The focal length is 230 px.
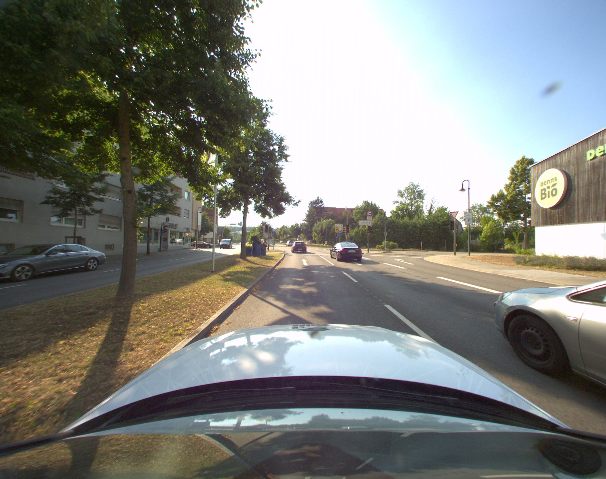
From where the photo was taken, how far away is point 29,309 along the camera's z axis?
4581mm

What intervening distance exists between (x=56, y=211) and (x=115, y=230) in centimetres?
527

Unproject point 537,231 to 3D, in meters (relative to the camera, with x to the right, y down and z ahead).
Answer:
(20.33, -0.58, 20.04)

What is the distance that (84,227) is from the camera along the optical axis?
58.5 ft

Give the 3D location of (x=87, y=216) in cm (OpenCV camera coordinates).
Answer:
(-1743, -168, 1797)

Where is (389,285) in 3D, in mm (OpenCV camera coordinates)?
(2753, 1556, 7581)

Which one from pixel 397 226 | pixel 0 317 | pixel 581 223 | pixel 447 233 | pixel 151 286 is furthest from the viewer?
pixel 397 226

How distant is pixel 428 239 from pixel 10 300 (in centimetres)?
4582

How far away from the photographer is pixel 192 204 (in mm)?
35961

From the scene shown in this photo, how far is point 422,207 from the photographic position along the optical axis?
2811 inches

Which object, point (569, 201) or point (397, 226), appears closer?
point (569, 201)

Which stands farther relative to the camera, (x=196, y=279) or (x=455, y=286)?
(x=196, y=279)

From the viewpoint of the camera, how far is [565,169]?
16921 millimetres

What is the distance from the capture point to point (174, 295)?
571cm

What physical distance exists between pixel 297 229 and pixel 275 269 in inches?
2234

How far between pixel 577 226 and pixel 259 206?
2299cm

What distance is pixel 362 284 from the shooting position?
7732 mm

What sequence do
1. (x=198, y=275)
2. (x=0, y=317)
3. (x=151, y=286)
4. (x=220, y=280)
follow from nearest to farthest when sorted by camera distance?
(x=0, y=317), (x=151, y=286), (x=220, y=280), (x=198, y=275)

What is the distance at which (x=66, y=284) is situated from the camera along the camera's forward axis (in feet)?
26.6

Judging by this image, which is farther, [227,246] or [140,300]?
[227,246]

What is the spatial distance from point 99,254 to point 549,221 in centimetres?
3162

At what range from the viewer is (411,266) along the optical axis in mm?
13526

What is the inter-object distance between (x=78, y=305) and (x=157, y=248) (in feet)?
86.0
